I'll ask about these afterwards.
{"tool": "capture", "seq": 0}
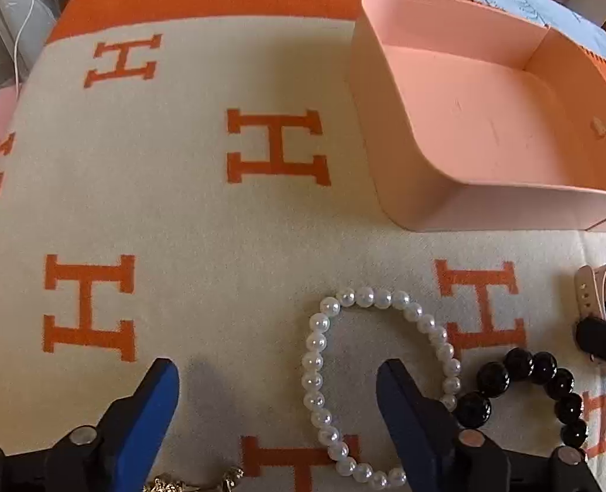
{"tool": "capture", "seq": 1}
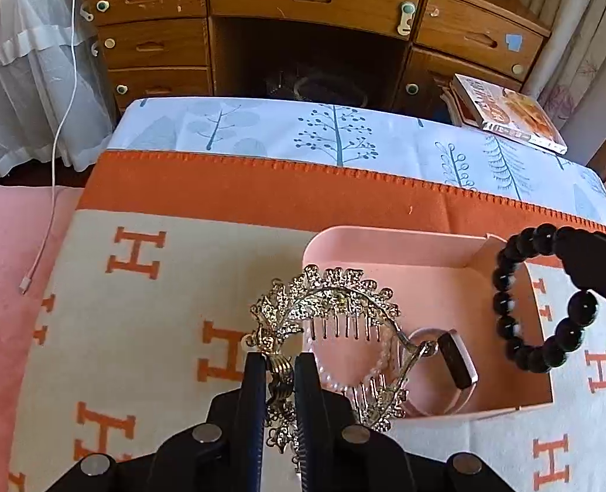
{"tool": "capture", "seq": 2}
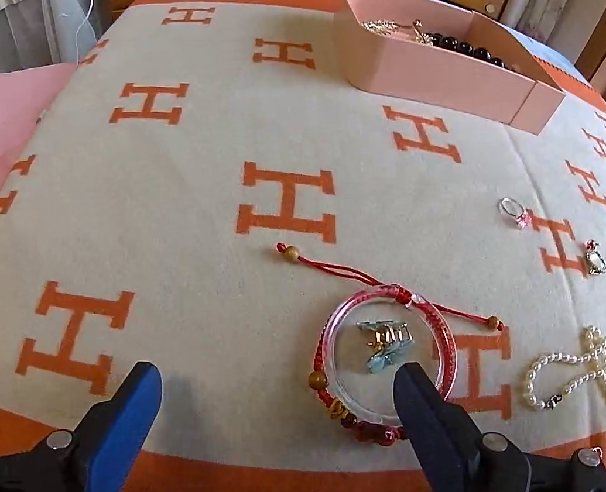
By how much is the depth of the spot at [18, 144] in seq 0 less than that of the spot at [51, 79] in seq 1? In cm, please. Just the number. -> 61.0
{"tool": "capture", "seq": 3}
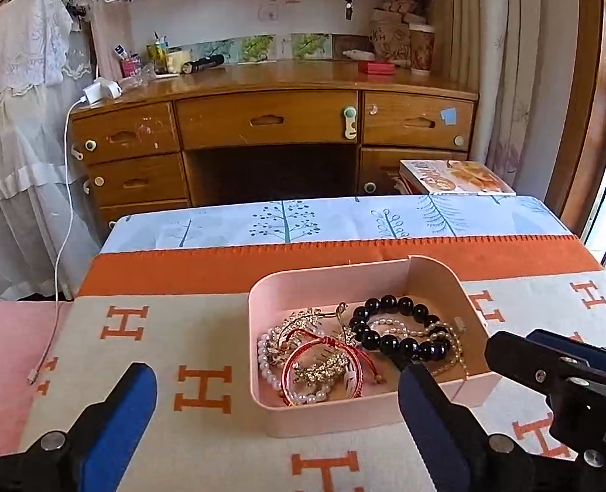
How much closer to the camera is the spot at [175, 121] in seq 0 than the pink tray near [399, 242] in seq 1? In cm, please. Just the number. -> 9.3
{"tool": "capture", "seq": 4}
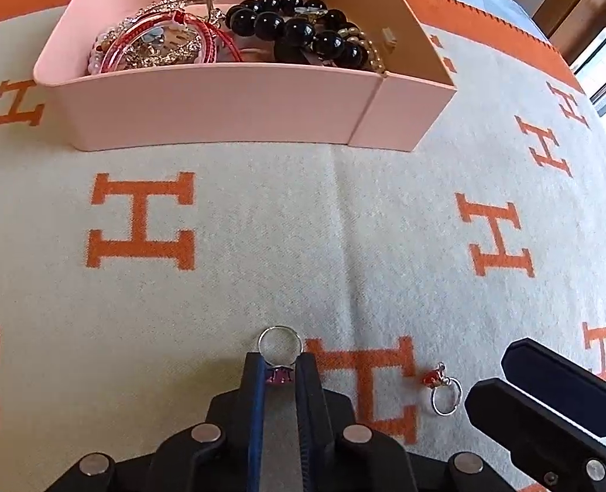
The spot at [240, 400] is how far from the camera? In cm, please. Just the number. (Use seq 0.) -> 12.4
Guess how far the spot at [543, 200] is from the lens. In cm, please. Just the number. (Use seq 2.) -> 20.8
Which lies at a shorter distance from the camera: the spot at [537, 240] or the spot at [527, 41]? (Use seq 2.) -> spot at [537, 240]
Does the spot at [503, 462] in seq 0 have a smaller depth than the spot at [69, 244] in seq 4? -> yes
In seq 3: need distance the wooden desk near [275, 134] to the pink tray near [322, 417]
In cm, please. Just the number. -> 84.7
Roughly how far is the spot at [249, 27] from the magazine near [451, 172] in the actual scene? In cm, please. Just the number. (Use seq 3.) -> 96.1
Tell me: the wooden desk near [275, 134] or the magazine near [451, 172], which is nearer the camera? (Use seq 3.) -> magazine
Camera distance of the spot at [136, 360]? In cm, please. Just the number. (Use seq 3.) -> 27.9
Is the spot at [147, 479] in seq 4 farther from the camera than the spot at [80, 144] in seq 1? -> no
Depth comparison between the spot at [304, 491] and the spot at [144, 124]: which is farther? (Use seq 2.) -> spot at [144, 124]
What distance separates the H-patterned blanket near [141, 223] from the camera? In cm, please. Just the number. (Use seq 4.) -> 13.6
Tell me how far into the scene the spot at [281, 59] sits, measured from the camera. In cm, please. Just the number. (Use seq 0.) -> 18.4
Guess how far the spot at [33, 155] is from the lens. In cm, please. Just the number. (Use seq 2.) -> 16.9
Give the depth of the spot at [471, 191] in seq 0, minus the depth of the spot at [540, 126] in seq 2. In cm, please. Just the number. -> -12.7
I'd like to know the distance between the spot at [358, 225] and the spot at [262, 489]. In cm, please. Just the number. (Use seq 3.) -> 32.2
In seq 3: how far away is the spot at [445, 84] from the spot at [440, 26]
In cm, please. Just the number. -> 30.4
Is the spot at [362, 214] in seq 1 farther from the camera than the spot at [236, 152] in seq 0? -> yes
